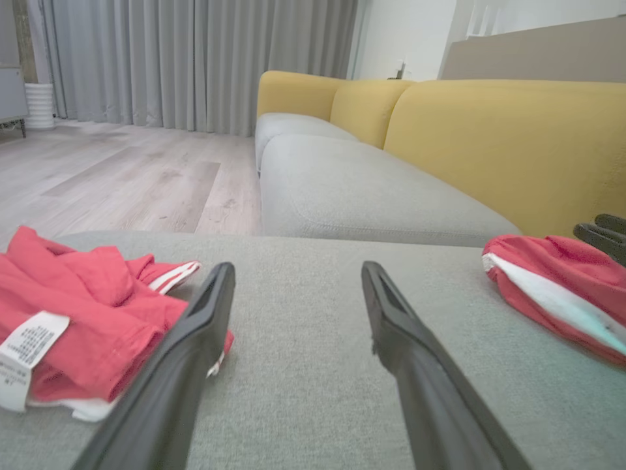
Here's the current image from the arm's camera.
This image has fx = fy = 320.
How much distance separates the camera from the spot at (25, 205)? Round it. approximately 124 cm
How much distance separates the camera from the spot at (245, 305)? Round it. approximately 28 cm
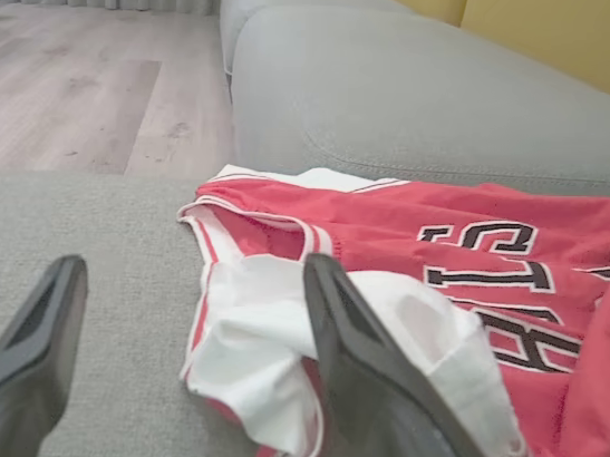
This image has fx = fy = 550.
How much distance separates the camera from the spot at (230, 36)? Round it. approximately 177 cm
How much distance separates the camera from the spot at (337, 353)? Round it. approximately 9 cm
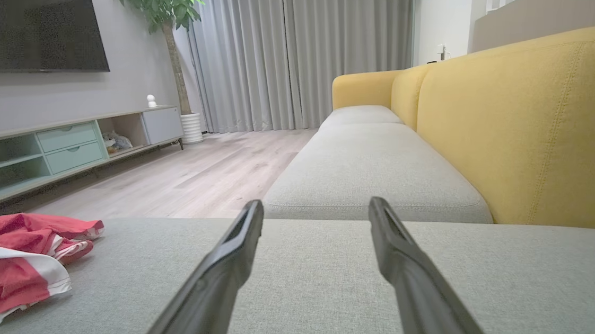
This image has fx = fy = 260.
How much distance separates the camera from the spot at (469, 11)? Round it. approximately 147 cm
How much distance separates the camera from the spot at (346, 288)? Round it. approximately 28 cm
